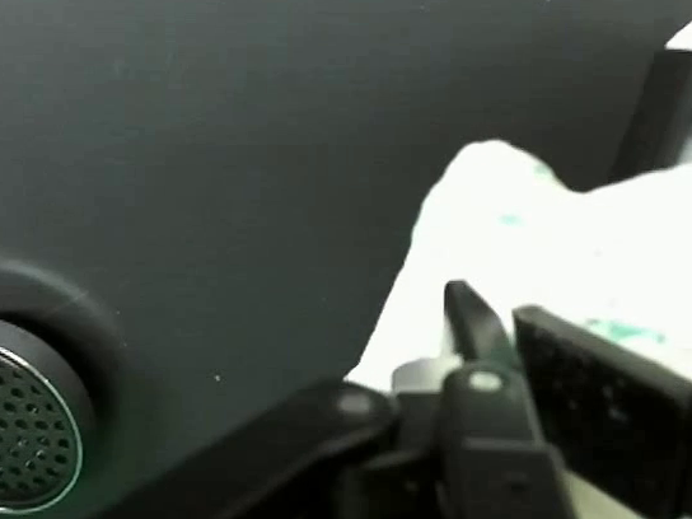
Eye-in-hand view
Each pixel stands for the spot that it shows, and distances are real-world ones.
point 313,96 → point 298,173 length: 0.030 m.
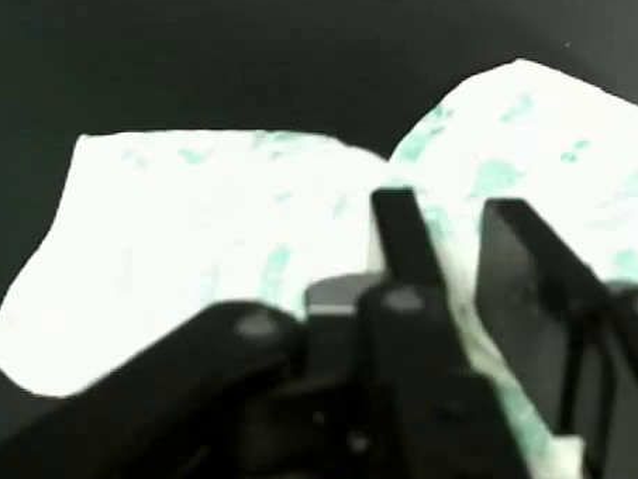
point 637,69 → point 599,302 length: 0.188 m.
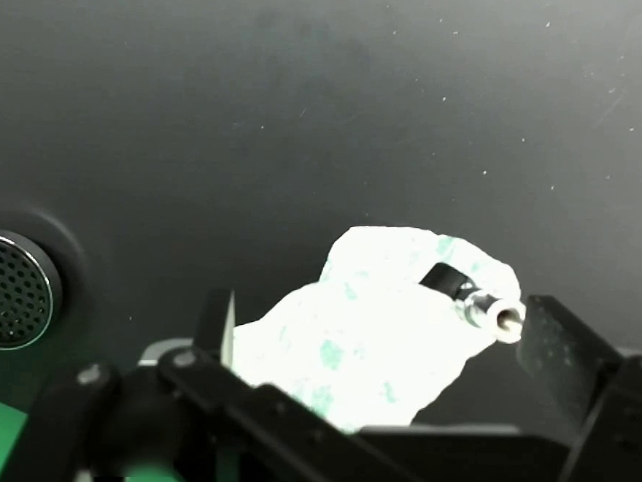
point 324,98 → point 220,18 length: 0.085 m.
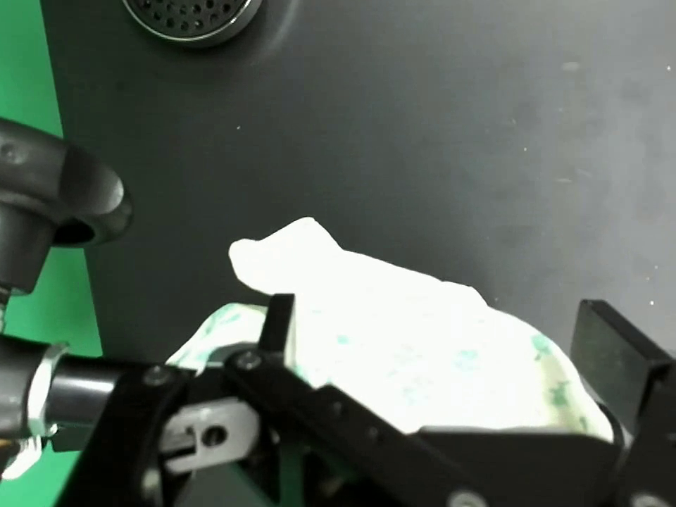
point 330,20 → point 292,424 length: 0.293 m.
